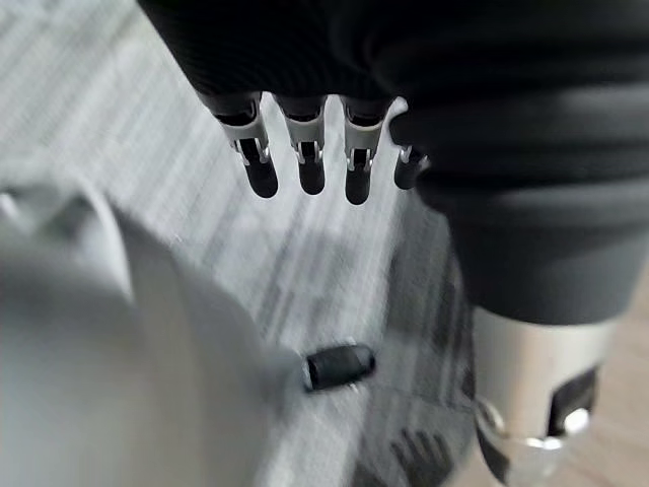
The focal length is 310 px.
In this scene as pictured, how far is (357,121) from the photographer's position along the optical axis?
0.14 m

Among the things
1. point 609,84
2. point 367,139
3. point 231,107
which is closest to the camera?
point 609,84

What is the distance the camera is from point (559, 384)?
0.211ft

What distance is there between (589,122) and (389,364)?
564 millimetres

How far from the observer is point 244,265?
0.60 metres

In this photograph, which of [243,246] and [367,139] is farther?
[243,246]

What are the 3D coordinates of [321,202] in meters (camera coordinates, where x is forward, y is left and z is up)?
(0.650, 0.024, 0.107)

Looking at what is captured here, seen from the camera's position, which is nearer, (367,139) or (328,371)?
(367,139)

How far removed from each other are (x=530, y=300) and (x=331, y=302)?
0.54m

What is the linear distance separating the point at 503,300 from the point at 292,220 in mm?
589

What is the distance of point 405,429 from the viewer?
0.53m

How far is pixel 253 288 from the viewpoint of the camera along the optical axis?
1.933 ft

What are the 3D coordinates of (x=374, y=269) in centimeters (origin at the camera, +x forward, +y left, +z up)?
(60.8, -8.3, -3.3)

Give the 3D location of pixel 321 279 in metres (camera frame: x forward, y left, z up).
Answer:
(0.599, 0.022, -0.052)

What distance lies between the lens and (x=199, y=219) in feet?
2.07

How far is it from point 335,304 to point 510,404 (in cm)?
52.1

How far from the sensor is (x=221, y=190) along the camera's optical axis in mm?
654

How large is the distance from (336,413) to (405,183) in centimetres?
47.8

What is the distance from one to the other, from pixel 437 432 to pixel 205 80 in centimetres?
61.0

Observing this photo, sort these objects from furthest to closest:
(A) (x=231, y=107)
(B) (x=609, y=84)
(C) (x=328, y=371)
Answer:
1. (C) (x=328, y=371)
2. (A) (x=231, y=107)
3. (B) (x=609, y=84)

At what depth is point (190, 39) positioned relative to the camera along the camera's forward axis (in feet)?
0.24

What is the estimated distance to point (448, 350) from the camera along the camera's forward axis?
0.57 meters

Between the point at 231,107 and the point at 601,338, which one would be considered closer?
the point at 601,338
